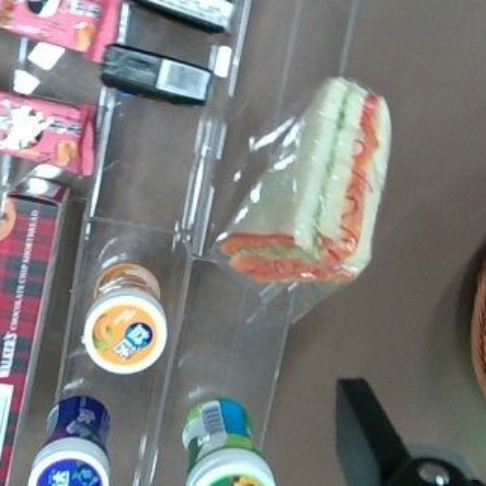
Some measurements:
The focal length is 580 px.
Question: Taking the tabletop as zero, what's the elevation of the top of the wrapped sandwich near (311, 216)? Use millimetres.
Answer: Its top is 253 millimeters up.

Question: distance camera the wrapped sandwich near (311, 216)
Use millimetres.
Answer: The wrapped sandwich near (311, 216) sits about 302 millimeters away.

